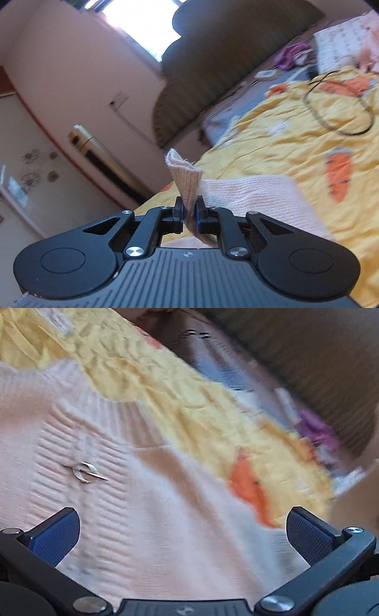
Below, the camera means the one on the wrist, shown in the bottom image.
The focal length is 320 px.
Q: distance between the silver pin @ (85, 472) and the surface at (281, 530)? Give it in centimetres. Leave out the unit.
Answer:
29.2
How far is the surface at (26, 469) from where the picture was taken? Give it in centimetres. Leave out the unit.
Answer:
20.4
camera to the silver pin @ (85, 472) distance pls
Give it in centimetres. Leave out the unit.
Answer:
24.8
Is the distance from the camera to the surface at (371, 321) smaller than the distance from the camera to the surface at (281, 530)? Return a boolean.
Answer:
false
What's the camera's distance to the surface at (32, 539)? Give it in centimetres. Leave out the unit.
Answer:
9.7
Depth reading at the surface at (252, 455)? Give it in centimetres. Leave out the unit.
Answer:
56.1
